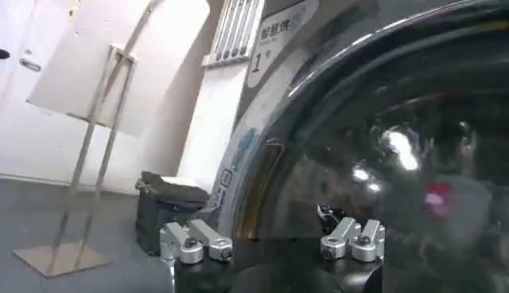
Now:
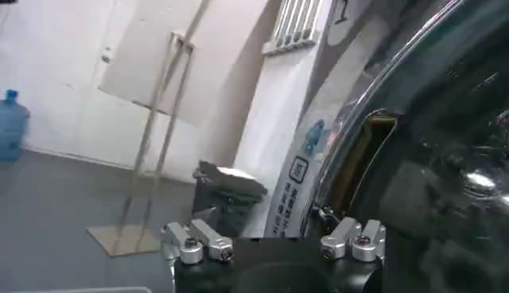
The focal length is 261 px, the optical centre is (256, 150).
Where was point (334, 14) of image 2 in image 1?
[250, 62]
